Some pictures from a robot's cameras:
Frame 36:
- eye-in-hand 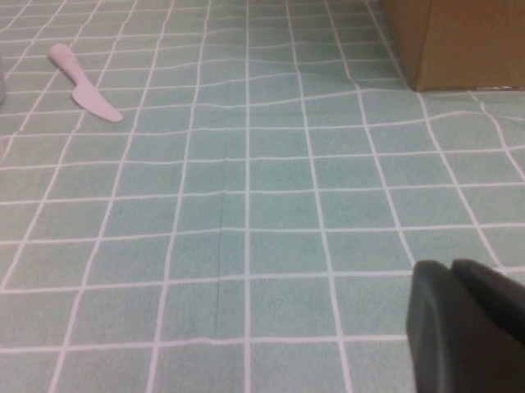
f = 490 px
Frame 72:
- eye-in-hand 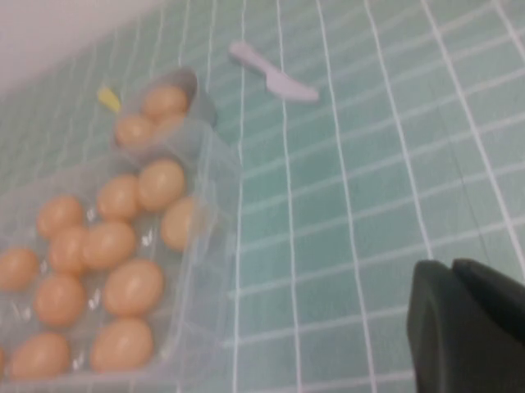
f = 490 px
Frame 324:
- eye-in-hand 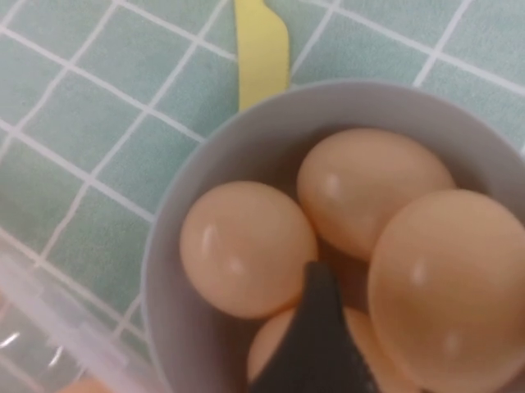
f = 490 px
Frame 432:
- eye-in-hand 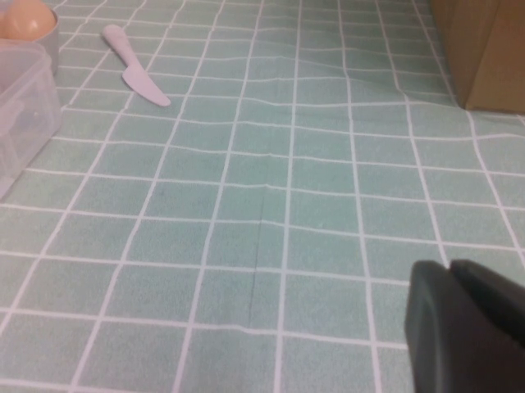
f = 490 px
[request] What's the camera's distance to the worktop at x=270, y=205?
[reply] 12.8 inches
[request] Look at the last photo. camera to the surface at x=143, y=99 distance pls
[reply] 16.8 inches
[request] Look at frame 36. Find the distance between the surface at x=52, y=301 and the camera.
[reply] 11.0 inches
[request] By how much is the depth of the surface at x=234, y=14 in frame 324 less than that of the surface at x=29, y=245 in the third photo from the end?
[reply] 12.1 inches
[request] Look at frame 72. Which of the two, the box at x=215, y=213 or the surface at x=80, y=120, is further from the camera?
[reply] The surface at x=80, y=120
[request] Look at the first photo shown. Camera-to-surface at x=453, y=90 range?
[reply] 16.5 inches
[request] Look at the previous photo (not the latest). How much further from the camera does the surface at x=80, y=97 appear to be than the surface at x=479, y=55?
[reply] 1.3 inches
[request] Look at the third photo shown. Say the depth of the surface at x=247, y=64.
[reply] 9.3 inches
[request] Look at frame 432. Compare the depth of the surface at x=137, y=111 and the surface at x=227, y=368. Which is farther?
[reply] The surface at x=137, y=111
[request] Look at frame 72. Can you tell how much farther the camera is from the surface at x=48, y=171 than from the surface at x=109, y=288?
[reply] 10.9 inches
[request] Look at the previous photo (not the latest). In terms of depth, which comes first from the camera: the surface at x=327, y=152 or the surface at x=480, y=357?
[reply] The surface at x=480, y=357
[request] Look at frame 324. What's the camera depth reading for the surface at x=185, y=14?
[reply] 10.1 inches
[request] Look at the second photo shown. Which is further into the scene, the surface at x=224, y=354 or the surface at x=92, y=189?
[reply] The surface at x=92, y=189
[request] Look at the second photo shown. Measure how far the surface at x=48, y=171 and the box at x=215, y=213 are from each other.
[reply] 14.8 inches
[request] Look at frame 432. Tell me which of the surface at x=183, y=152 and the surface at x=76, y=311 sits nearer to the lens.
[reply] The surface at x=76, y=311
